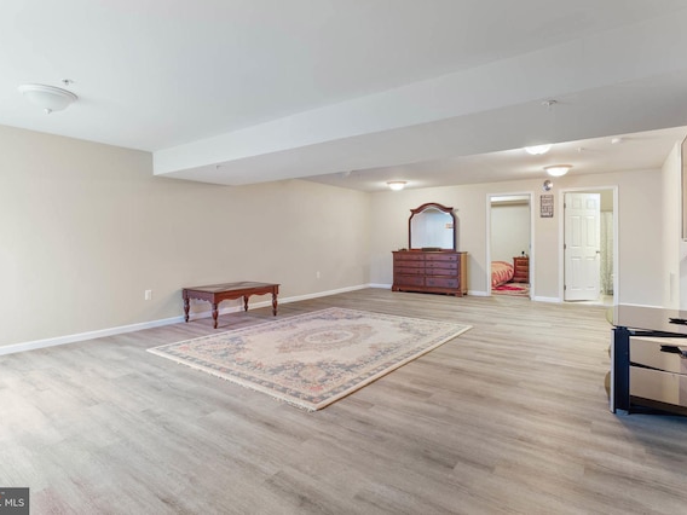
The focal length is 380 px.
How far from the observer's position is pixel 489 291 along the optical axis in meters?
7.72

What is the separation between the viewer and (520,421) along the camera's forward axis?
94.3 inches

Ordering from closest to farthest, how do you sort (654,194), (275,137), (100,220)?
(275,137) < (100,220) < (654,194)

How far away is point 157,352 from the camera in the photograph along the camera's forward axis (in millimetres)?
3824

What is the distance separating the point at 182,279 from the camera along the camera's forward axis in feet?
17.5

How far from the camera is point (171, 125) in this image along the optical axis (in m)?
3.84

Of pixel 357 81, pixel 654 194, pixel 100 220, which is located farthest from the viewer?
pixel 654 194

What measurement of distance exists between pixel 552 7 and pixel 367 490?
8.45ft

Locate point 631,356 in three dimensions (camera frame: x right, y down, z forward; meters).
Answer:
(2.30, 0.79, 3.09)

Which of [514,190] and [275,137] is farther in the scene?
[514,190]

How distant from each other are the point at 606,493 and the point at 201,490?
5.94 feet

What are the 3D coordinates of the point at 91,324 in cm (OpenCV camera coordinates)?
(-300, 80, 442)

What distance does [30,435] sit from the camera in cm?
218

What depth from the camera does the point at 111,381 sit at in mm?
3043

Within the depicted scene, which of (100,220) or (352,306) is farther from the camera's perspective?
(352,306)

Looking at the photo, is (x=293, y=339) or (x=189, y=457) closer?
(x=189, y=457)

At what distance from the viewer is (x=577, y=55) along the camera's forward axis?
235 centimetres

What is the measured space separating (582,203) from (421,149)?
474 centimetres

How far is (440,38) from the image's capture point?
229cm

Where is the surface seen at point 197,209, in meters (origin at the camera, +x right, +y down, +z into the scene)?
(-2.16, -0.71, 5.54)

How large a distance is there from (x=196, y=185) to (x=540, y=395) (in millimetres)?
4972

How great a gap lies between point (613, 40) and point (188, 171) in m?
4.30

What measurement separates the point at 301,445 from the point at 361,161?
3169 millimetres
